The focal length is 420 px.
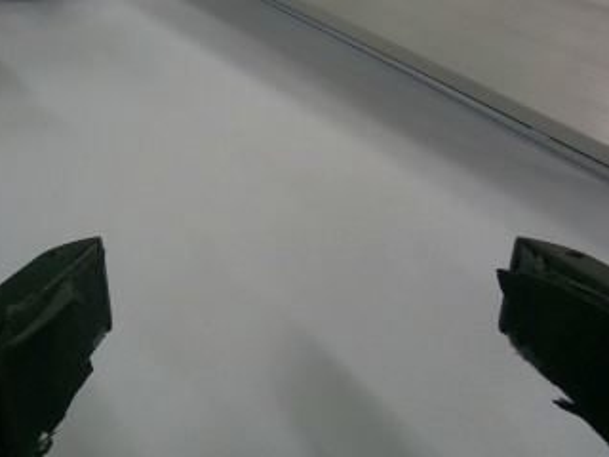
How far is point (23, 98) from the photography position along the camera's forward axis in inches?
9.42

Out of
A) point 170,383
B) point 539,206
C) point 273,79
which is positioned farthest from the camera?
point 273,79

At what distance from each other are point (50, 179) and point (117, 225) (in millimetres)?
51

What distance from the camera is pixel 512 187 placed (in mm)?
213

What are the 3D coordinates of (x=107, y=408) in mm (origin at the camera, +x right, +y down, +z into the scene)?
(-71, 65, 144)

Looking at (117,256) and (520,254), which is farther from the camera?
(117,256)

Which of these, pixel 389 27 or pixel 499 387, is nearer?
pixel 499 387

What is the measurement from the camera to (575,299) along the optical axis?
0.246 feet

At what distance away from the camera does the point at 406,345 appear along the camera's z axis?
0.539 ft

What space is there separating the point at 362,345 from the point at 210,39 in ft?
0.762

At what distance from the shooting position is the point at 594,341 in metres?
0.073

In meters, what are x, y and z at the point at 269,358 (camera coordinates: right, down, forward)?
(-0.014, 0.050, 0.158)

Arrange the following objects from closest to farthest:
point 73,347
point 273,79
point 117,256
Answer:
point 73,347
point 117,256
point 273,79

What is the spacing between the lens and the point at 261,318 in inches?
6.58

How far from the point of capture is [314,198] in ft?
0.669

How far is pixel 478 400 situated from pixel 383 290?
0.052 meters

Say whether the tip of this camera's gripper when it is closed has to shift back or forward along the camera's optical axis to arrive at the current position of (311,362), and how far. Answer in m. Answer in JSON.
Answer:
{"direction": "forward", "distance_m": 0.045}

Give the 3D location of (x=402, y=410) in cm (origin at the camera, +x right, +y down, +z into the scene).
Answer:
(3.5, 6.5, 15.1)

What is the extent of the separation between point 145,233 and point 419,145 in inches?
5.86

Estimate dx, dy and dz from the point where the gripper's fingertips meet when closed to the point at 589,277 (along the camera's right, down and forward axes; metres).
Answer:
(0.051, 0.002, -0.036)

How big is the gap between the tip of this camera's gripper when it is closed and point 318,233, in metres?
0.080

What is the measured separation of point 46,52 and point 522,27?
314 mm

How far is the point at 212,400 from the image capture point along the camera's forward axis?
14.8 centimetres

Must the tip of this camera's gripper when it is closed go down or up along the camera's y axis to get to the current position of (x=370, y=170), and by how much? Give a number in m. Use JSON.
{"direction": "up", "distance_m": 0.036}

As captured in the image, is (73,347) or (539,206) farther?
(539,206)

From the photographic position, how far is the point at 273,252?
18.5 centimetres

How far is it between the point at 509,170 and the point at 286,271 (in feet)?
0.418
